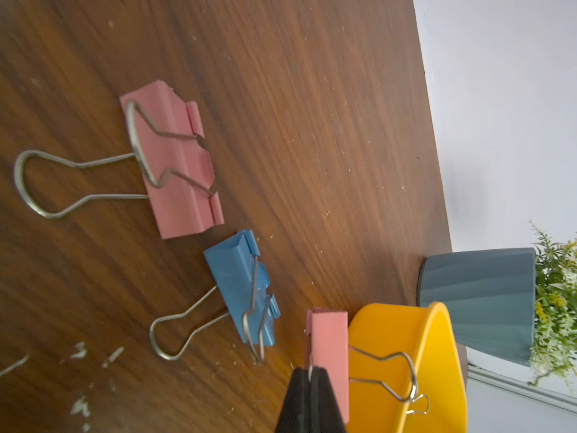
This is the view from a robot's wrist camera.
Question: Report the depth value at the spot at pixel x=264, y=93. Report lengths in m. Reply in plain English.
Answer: The camera sees the spot at pixel x=264, y=93 at a depth of 0.149 m.

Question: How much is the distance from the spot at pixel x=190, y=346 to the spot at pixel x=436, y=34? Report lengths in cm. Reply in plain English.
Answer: The 3D distance between the spot at pixel x=190, y=346 and the spot at pixel x=436, y=34 comes to 46.0 cm.

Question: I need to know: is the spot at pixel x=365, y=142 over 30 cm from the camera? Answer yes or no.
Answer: no

